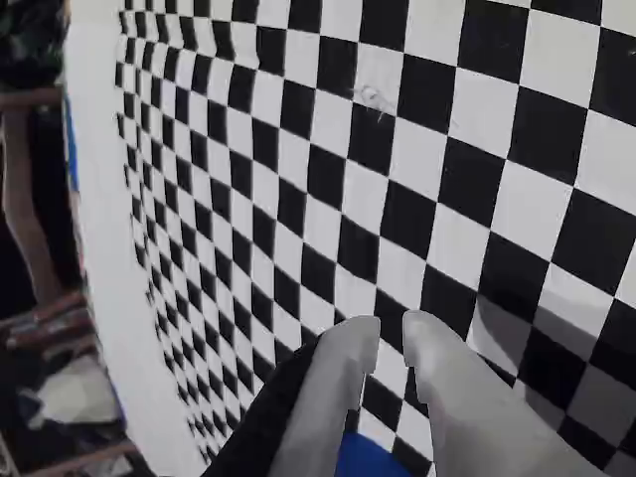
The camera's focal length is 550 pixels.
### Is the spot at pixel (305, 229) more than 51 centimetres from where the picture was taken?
no

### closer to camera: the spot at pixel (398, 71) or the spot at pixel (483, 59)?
the spot at pixel (483, 59)

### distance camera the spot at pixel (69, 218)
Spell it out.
seventy-seven centimetres

